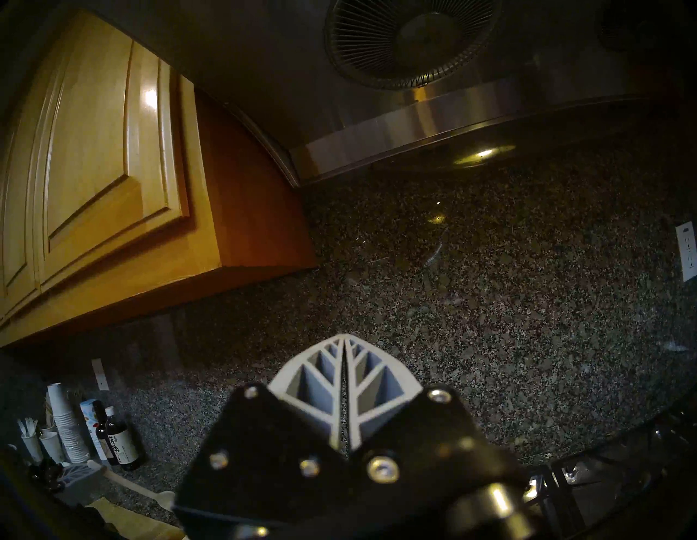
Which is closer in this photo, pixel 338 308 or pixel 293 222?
pixel 293 222

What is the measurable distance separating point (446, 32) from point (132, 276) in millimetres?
465

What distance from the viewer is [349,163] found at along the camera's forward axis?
45.9 centimetres

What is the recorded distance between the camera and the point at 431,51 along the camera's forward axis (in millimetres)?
276

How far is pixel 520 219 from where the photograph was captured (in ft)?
1.41

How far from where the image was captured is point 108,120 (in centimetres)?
28.7

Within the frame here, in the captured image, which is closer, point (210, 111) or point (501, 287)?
point (210, 111)

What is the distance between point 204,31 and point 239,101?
0.12 m

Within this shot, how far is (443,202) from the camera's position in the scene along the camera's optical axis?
46.5cm

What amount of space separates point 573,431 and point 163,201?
74.3 centimetres

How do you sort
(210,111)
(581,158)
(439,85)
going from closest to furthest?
(210,111)
(439,85)
(581,158)

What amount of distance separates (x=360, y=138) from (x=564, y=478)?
0.65m

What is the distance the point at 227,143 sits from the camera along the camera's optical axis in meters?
0.32

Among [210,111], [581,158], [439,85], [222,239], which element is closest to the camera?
[222,239]

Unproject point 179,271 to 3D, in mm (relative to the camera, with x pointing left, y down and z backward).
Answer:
(179, 4, -276)

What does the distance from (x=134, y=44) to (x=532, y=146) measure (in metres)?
0.65

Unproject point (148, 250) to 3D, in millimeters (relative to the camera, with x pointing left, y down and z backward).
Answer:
(230, -20, -289)

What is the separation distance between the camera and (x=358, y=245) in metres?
0.51

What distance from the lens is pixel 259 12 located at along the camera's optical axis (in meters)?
0.20

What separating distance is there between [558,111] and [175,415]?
3.576 feet

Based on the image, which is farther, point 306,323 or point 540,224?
point 306,323

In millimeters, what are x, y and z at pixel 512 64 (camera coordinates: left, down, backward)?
(-243, -293, -316)

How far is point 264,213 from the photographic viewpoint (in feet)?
1.22
